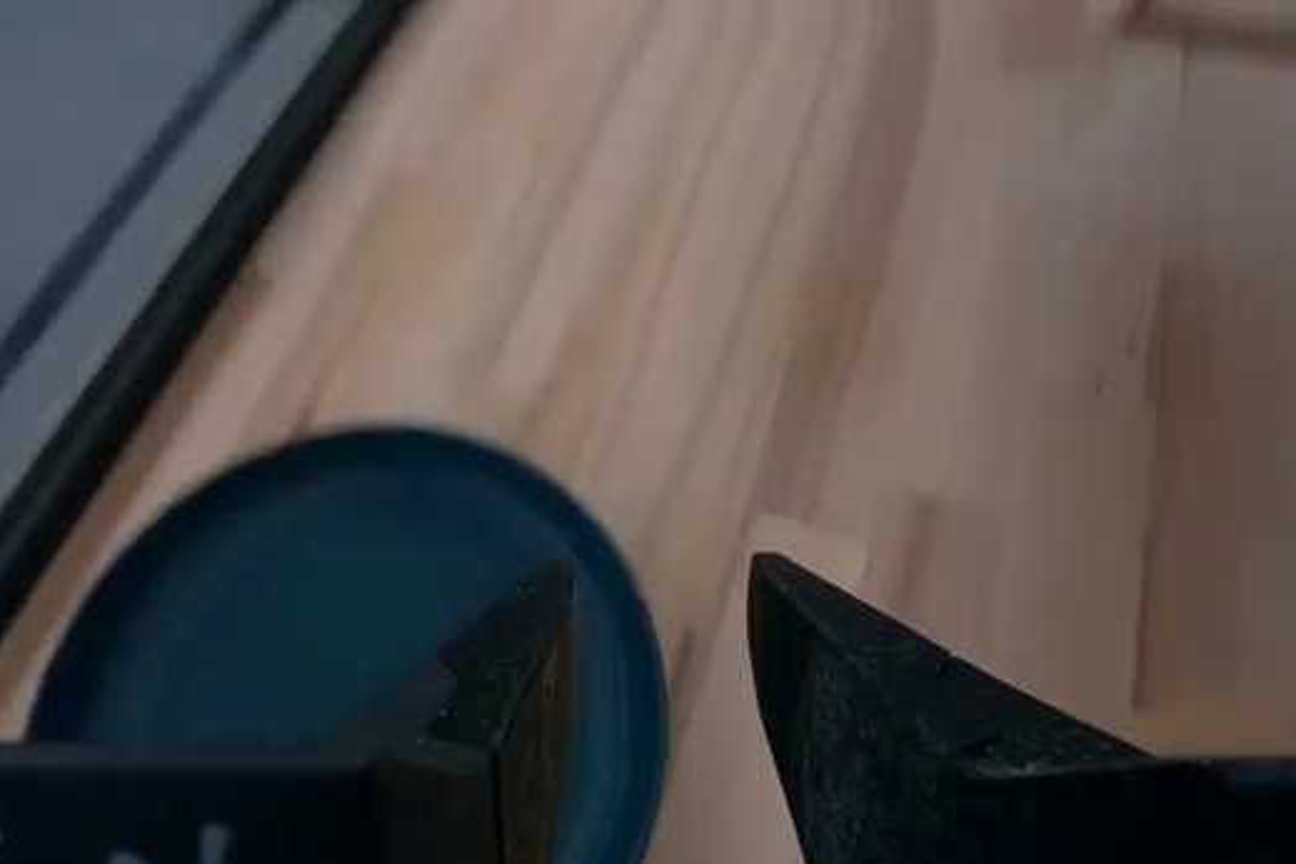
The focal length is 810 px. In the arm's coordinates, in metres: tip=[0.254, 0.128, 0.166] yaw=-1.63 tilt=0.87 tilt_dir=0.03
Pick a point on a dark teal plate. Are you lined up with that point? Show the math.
Dark teal plate: at (315, 570)
Spot straight below the gripper: (689, 783)
Offset right in the image ≈ -0.129 m
Offset up in the image ≈ 0.069 m
Image right, in the arm's axes = (cos(yaw), sin(yaw)) = (cos(-1.63), sin(-1.63)) = (-0.059, -0.998)
Image up, in the arm's axes = (-sin(yaw), cos(yaw)) = (0.998, -0.059)
Move = offset right × image right + offset up × image up = -0.129 × (-0.059, -0.998) + 0.069 × (0.998, -0.059) = (0.076, 0.125) m
New position = tip + move = (0.254, 0.128) + (0.076, 0.125) = (0.330, 0.253) m
Length of the move = √(0.076² + 0.125²) = 0.146 m
Lined up (within 0.02 m)? 0.146 ≥ 0.02, so no
